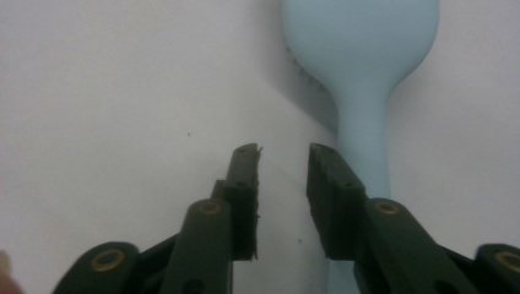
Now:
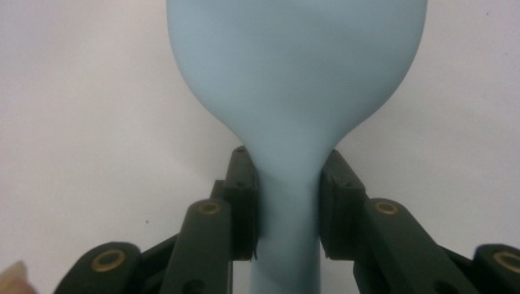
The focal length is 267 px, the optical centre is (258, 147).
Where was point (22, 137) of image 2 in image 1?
[53, 31]
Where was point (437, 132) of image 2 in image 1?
[497, 74]
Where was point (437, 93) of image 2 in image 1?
[503, 34]
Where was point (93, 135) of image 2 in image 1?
[133, 37]
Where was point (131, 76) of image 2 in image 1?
out of view
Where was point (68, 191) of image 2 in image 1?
[102, 94]
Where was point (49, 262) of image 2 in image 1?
[81, 164]
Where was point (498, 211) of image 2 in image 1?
out of view
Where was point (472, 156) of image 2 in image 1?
out of view
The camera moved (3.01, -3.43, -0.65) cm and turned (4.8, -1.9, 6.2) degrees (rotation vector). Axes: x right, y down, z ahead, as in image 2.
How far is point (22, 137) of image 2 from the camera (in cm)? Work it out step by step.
Match in image 1: (53, 31)
Lens distortion: small
Without the rotation = (53, 31) rotated by (-4.8, 1.9, -6.2) degrees = (63, 80)
Parallax in y = 80 - 137 = -57 px
Pixels from centre = 80 - 147 = -67 px
Depth = (focal length * move down - pixels from centre * move ahead) / parallax = (267 * (-3.43) - (-67) * (-0.65)) / (-57) = (-915.81 - 43.55) / (-57) = -959.36 / (-57) = 16.8 cm
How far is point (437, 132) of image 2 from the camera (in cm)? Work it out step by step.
Match in image 1: (497, 74)
Lens distortion: small
Without the rotation = (497, 74) rotated by (-4.8, 1.9, -6.2) degrees = (499, 70)
Parallax in x = 499 - 437 = 62 px
Pixels from centre = 499 - 258 = 241 px
Depth = (focal length * move right - pixels from centre * move ahead) / parallax = (267 * 3.01 - 241 * (-0.65)) / 62 = (803.67 - (-156.65)) / 62 = 960.32 / 62 = 15.5 cm
